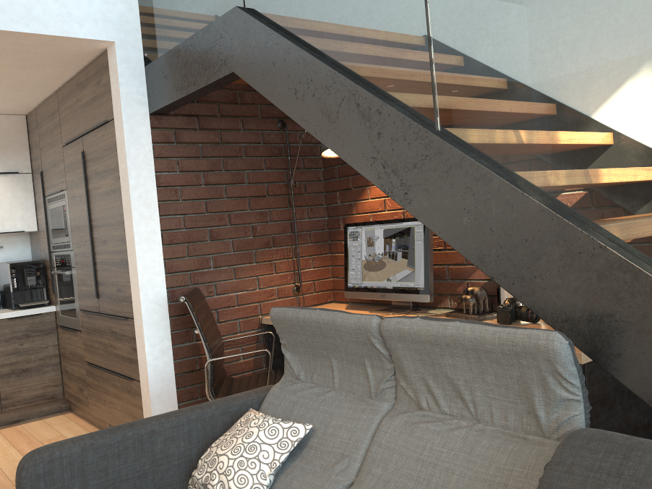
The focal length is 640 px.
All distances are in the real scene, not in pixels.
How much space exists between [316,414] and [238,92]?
7.89 feet

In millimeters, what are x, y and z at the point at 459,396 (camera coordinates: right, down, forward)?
(378, 430, 1825)

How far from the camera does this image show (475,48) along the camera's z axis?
6.11 feet

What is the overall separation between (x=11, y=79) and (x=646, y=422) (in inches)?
158

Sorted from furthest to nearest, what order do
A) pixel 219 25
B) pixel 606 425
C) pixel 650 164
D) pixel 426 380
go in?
pixel 219 25, pixel 606 425, pixel 426 380, pixel 650 164

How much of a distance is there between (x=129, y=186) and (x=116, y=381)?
129 cm

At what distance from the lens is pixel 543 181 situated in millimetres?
1728

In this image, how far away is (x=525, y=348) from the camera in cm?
158

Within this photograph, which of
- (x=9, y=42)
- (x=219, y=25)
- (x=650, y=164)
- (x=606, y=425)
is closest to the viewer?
(x=650, y=164)

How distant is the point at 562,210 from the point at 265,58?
146 cm

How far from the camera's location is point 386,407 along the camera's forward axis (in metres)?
2.05

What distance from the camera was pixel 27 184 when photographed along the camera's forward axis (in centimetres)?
516

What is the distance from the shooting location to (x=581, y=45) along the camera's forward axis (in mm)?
1609

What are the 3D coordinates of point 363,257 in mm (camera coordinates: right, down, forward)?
(227, 76, 3852)

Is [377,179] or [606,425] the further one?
[606,425]

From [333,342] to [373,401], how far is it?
0.26 metres

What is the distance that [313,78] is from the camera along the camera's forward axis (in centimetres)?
240

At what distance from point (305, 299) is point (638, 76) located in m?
2.97

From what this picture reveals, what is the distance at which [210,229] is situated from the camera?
3.84 meters

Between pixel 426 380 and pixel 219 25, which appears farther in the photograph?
pixel 219 25

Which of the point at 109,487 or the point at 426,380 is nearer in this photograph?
the point at 426,380

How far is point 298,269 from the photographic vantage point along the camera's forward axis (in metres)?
4.15

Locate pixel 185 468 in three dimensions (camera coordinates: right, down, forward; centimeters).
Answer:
(-51, 80, 230)
